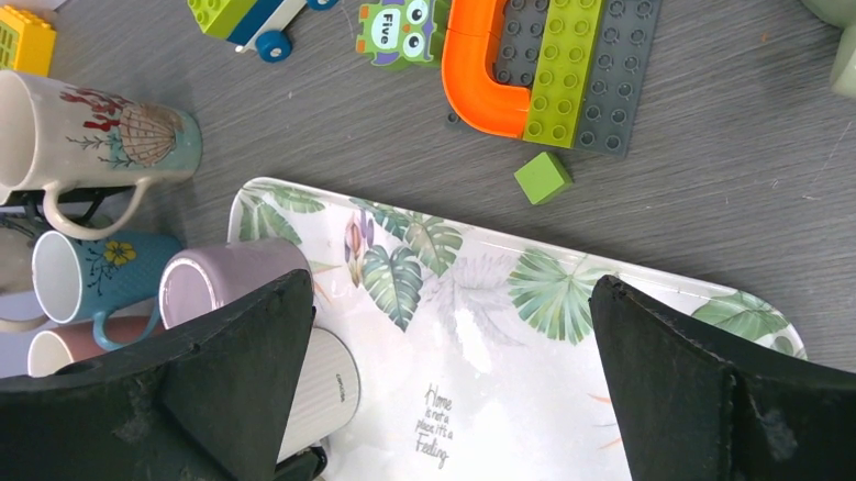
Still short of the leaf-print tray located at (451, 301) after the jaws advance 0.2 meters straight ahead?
No.

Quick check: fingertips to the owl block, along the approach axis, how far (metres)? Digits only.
0.253

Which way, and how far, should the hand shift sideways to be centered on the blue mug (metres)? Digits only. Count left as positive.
0.310

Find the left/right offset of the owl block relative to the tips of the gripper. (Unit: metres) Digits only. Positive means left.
0.038

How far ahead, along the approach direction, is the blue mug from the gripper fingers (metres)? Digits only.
0.146

